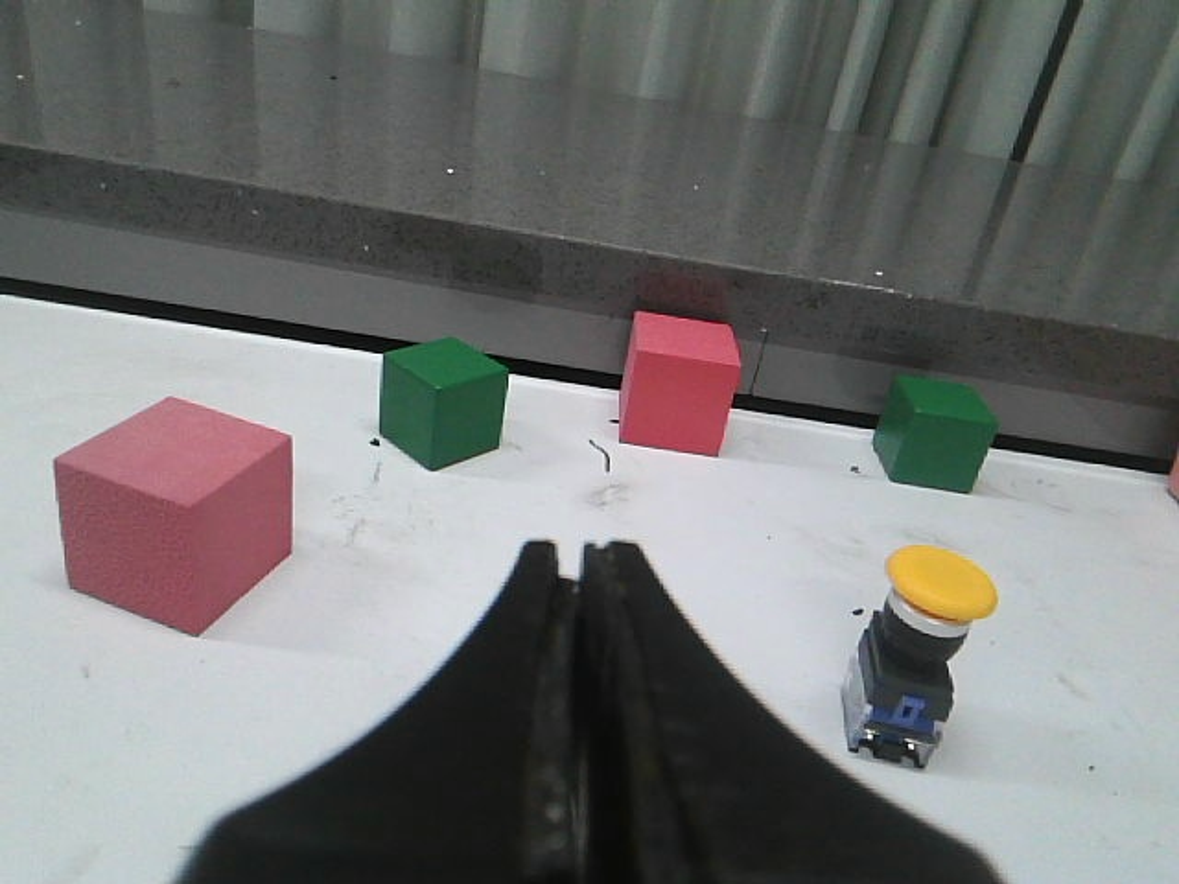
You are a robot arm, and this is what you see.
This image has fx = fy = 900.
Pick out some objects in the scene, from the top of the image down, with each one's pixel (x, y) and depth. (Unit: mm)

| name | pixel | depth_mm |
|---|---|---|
| pink cube | [680, 378] | 500 |
| green cube | [441, 402] | 449 |
| green cube | [933, 433] | 515 |
| pink cube | [172, 512] | 317 |

